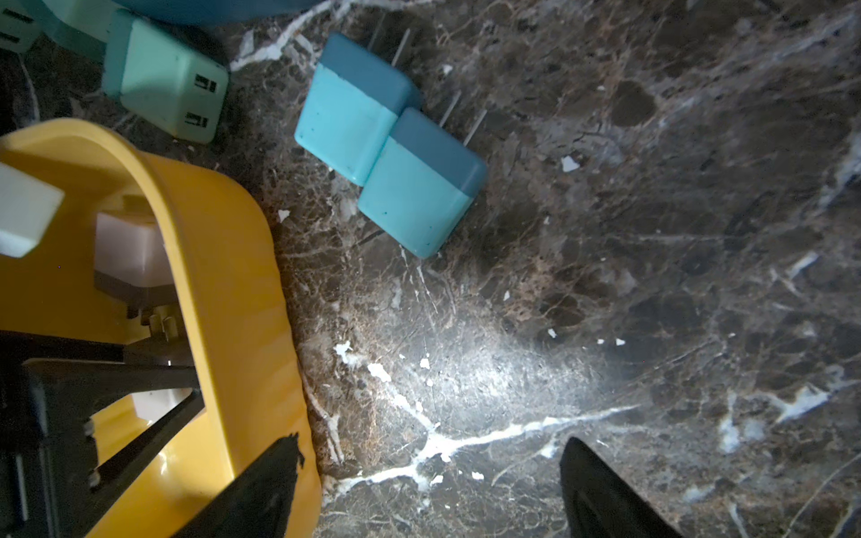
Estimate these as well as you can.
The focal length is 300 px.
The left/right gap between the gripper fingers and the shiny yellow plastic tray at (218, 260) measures 0.083 m to the left.
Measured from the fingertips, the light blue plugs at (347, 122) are 0.119 m away.
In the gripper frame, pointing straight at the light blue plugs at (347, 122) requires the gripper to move up.
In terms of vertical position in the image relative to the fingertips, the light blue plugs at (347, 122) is further up.
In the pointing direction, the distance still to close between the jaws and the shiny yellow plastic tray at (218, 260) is 0.046 m.
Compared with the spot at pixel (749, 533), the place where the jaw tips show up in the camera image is higher.
